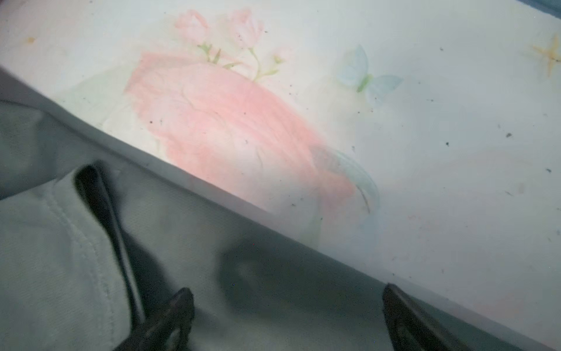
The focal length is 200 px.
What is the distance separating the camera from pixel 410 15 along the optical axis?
152mm

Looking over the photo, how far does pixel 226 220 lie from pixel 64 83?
5.48 inches

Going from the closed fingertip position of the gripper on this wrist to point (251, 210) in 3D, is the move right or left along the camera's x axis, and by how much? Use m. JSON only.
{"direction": "left", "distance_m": 0.020}

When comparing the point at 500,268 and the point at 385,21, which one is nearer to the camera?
the point at 500,268

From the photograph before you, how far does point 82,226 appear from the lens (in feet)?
0.351

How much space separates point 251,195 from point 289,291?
5.8cm

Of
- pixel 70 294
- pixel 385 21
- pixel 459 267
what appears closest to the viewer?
pixel 70 294

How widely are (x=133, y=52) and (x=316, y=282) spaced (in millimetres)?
186

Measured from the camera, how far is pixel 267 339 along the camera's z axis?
11.2 cm

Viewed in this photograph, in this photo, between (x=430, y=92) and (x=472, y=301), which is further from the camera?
(x=430, y=92)

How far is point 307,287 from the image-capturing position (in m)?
0.114

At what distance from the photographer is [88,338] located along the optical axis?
0.327 feet

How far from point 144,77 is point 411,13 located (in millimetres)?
201

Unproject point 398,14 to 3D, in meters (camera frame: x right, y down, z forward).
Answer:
(0.087, -0.121, 0.151)

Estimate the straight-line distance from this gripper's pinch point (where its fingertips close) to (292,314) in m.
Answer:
0.028

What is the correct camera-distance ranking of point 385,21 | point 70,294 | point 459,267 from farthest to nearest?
point 385,21 > point 459,267 > point 70,294

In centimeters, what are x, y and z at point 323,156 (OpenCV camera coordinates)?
(2.6, -1.6, 13.2)

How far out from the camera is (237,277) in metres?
0.115

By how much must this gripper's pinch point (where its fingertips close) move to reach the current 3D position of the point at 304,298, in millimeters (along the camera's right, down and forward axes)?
(13, 11, 19)

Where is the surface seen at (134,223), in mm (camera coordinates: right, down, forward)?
(-88, 22, 116)

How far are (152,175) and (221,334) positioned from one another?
0.311ft

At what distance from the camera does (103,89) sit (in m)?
0.132

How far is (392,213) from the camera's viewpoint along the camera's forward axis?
128 millimetres

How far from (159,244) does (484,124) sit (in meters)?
0.230

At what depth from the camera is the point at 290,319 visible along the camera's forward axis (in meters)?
0.113

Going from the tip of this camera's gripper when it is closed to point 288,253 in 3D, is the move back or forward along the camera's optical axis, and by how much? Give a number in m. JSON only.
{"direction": "forward", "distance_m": 0.022}

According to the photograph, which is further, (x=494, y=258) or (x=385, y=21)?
(x=385, y=21)
